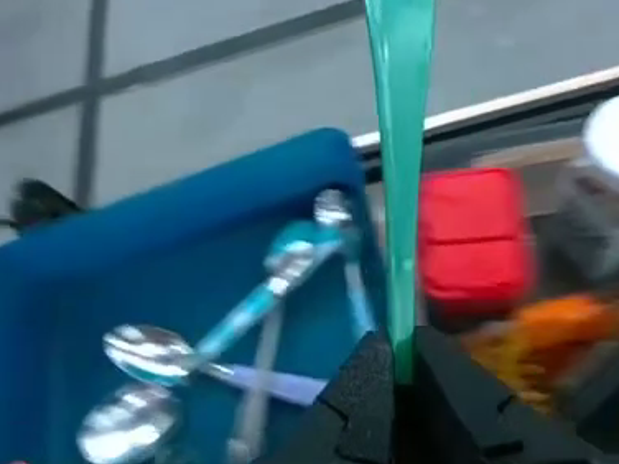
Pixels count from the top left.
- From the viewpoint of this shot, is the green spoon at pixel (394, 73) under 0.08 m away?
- No
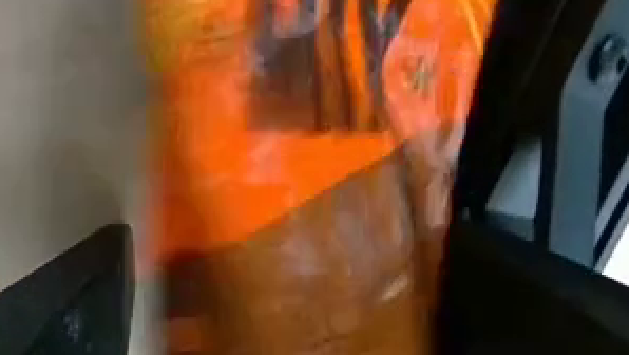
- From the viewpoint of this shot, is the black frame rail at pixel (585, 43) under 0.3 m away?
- Yes
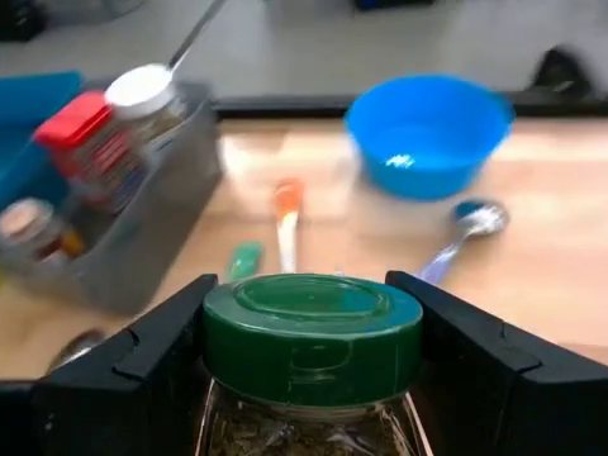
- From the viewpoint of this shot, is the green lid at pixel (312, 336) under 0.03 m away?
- No
